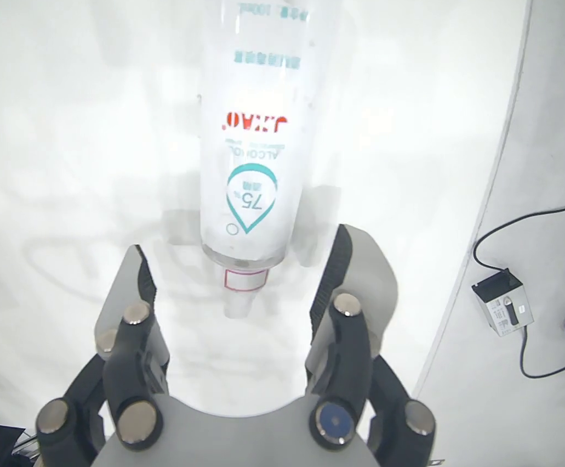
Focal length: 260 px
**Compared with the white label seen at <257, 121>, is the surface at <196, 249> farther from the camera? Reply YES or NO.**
YES

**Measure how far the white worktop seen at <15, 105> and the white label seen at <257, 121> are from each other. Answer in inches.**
4.5 in

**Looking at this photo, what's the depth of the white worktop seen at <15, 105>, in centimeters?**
9.6 cm

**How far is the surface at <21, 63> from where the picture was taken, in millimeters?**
88 mm

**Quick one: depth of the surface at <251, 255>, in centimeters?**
10.3 cm

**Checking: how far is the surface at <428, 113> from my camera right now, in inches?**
4.4 in

